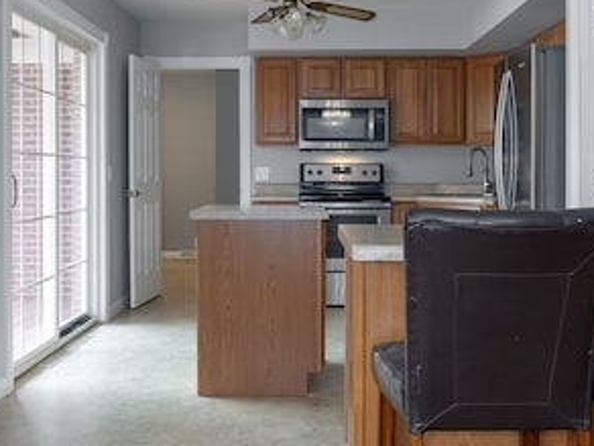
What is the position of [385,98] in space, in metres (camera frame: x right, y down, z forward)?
(0.71, -1.00, 6.73)

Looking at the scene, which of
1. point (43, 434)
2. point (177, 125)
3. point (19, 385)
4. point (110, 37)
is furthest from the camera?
point (177, 125)

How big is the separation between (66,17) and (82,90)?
2.87 feet

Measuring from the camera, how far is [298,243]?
4050 mm

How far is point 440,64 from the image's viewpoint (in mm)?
6727

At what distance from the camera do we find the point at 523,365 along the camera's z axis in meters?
1.82

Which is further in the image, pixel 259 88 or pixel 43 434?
pixel 259 88

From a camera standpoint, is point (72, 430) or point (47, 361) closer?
point (72, 430)

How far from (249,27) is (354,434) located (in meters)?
4.71

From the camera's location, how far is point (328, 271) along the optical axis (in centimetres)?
638

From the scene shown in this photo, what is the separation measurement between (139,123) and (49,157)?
1.53 metres

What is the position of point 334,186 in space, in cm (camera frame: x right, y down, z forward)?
(31, -30, 686)

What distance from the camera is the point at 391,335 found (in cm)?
236

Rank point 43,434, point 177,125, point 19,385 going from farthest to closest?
1. point 177,125
2. point 19,385
3. point 43,434

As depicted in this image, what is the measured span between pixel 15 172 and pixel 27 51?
2.21ft

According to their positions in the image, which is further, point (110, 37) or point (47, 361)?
point (110, 37)

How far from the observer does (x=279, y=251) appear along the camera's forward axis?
4050mm

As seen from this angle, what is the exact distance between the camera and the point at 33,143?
4779mm

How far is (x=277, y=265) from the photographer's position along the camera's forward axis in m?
4.06

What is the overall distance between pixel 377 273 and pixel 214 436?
1456 mm

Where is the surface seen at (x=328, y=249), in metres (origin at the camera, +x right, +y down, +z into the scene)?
(0.24, 0.20, 6.40)

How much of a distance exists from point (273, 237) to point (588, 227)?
96.0 inches

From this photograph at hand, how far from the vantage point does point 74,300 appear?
5.73 metres
